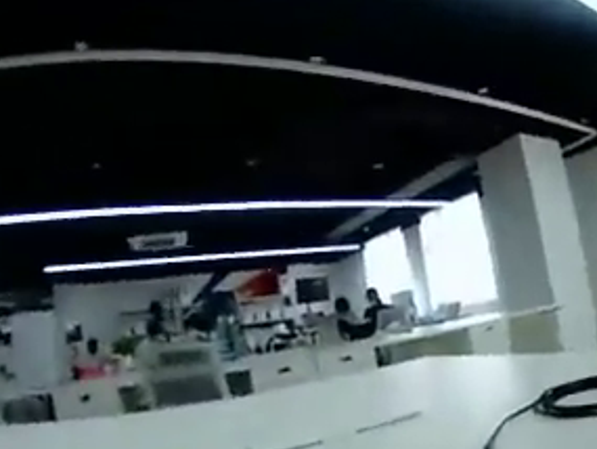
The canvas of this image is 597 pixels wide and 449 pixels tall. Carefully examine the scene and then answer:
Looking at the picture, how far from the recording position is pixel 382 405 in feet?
2.353

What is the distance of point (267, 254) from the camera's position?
262.56 inches

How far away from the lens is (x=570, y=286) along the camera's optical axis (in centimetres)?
389.0

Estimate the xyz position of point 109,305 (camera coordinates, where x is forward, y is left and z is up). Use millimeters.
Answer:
(6395, 3027, -1132)

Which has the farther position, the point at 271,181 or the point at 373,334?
the point at 271,181

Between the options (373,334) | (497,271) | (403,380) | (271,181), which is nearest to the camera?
(403,380)

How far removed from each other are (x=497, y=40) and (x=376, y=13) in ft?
3.461

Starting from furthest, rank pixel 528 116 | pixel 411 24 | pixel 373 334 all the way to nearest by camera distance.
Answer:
1. pixel 528 116
2. pixel 373 334
3. pixel 411 24

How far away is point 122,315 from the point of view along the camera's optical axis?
6389 mm

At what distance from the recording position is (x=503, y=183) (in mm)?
4469

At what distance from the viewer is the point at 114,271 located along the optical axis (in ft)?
21.378

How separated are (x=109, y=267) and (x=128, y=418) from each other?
605.1 cm

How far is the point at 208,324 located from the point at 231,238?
1307 millimetres

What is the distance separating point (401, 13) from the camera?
2728 mm

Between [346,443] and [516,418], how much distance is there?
8.76 inches

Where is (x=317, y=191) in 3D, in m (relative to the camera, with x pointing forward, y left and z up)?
(5.637, -0.234, 0.409)

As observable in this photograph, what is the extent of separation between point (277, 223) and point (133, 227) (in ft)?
6.984

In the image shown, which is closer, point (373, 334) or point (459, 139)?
point (373, 334)

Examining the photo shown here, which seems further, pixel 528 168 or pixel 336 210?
pixel 336 210

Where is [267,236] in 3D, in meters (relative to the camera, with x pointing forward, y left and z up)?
(6.718, 0.482, -0.166)

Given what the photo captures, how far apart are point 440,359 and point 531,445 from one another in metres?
0.907

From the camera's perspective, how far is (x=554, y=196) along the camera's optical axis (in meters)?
4.171

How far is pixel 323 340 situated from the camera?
375.4cm
